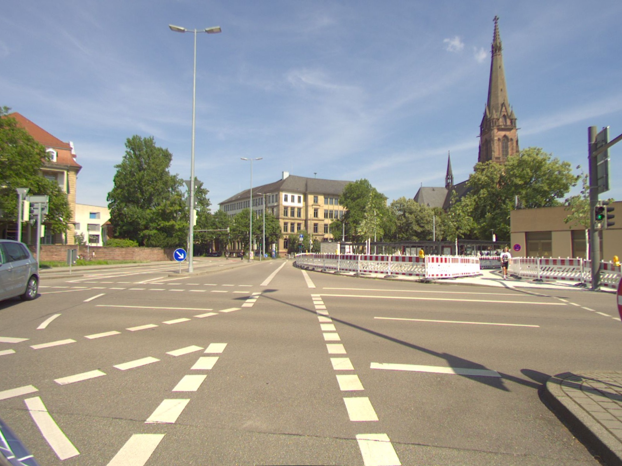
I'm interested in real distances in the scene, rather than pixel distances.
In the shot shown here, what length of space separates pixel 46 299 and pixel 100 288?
2.53 metres

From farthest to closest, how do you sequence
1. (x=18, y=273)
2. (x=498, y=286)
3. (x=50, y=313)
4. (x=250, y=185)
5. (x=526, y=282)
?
1. (x=250, y=185)
2. (x=526, y=282)
3. (x=498, y=286)
4. (x=18, y=273)
5. (x=50, y=313)

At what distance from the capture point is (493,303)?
982 centimetres

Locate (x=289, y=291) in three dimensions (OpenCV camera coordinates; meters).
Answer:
(-0.70, 1.78, 12.18)

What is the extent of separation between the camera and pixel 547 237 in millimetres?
28717

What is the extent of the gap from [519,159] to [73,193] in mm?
78584

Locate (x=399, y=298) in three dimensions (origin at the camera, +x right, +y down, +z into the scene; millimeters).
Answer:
(2444, 1760, 10788)

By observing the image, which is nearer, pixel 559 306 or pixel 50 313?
pixel 50 313

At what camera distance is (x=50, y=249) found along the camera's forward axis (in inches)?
2004

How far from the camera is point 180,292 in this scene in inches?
460

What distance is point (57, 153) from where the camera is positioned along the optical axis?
206ft

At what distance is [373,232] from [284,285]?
16352 mm

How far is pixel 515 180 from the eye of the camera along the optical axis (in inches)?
2741

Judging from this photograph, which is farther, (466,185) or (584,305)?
(466,185)

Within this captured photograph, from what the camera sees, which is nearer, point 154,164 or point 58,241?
point 58,241

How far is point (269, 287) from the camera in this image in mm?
13270

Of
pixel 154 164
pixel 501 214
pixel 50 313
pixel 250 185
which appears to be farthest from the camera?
pixel 501 214

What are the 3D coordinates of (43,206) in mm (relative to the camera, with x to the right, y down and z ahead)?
(-18899, -1814, 26873)

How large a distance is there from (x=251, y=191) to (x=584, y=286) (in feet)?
119

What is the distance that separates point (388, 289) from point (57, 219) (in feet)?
176

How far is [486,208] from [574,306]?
74.6 metres

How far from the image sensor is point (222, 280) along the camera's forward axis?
53.6ft

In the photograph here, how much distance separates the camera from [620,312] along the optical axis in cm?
891
